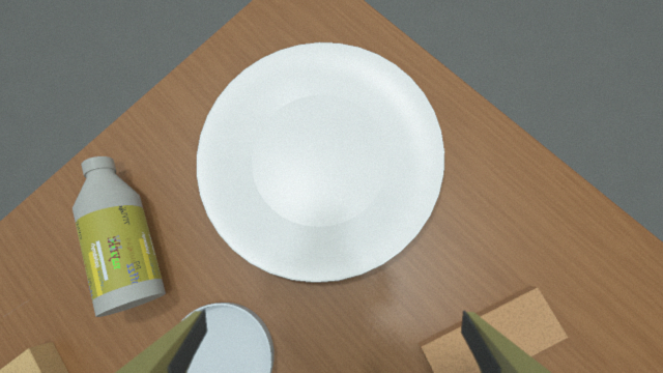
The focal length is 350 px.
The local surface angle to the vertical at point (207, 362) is 90°.
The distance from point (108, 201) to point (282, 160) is 17.6 centimetres.
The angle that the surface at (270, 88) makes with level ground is 18°.
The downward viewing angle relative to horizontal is 77°.
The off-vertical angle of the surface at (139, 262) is 30°.
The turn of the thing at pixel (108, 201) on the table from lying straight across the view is 69°.
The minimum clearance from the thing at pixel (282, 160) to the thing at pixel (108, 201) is 6.2 centimetres.
